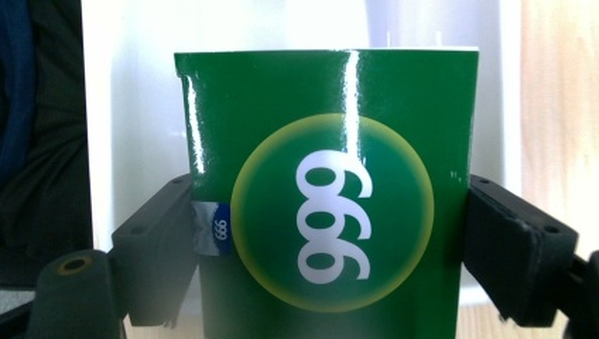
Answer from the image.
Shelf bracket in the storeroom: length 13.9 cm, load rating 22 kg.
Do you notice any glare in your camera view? Yes, bright streaks of light reflect off the glossy surfaces.
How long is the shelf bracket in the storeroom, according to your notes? The shelf bracket is 13.9 cm long.
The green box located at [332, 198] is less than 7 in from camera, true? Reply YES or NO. YES
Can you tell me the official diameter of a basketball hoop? 18 inches (about 46 cm)
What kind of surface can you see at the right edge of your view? There is a light, wood-grained surface on the right.
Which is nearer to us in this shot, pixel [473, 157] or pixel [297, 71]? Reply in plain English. Of pixel [473, 157] and pixel [297, 71], the lower depth value goes to pixel [297, 71].
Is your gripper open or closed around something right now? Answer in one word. Closed
